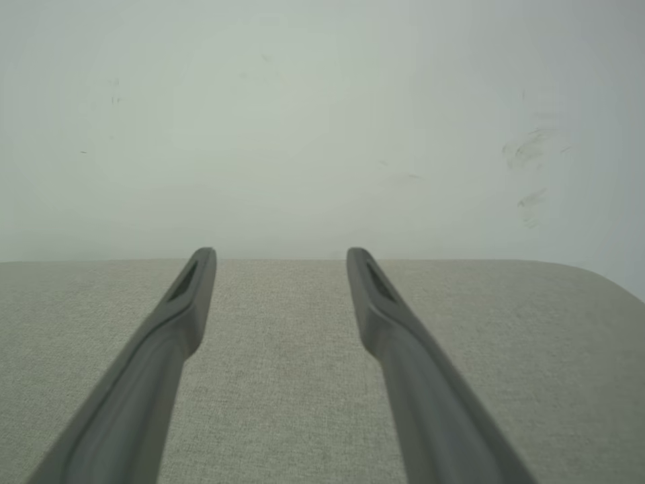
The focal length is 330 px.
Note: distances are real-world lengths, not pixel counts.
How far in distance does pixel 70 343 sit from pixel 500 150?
697mm

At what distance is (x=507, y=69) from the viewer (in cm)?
55.3

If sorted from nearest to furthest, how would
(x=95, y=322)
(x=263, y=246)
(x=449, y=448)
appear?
(x=449, y=448), (x=95, y=322), (x=263, y=246)

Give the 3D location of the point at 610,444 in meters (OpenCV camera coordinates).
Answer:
(0.196, 0.138, 0.237)

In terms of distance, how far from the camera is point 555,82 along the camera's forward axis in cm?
56.1

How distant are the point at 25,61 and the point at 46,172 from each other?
8.72 inches

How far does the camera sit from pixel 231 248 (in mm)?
698

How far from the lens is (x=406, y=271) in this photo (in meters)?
0.455

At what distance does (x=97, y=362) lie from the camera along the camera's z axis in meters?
0.289

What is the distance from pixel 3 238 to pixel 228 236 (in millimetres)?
597

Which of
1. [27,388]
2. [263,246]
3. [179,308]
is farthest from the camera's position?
[263,246]

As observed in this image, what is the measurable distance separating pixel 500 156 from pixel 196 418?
24.33 inches

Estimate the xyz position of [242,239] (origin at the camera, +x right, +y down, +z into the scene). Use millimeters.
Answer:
(-171, -5, 688)

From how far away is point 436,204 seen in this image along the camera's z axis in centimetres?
64.8

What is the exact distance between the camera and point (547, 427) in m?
0.248

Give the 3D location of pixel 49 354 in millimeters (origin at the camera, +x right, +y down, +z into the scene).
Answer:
(-279, 116, 297)

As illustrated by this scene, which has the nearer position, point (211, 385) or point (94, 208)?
point (211, 385)

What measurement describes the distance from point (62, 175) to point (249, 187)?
420mm

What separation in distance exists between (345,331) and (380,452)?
4.72 inches

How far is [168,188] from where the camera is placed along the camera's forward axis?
0.644 metres

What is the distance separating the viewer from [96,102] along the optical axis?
1.893ft

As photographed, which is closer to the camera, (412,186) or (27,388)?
(27,388)

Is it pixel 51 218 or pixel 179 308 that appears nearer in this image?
pixel 179 308
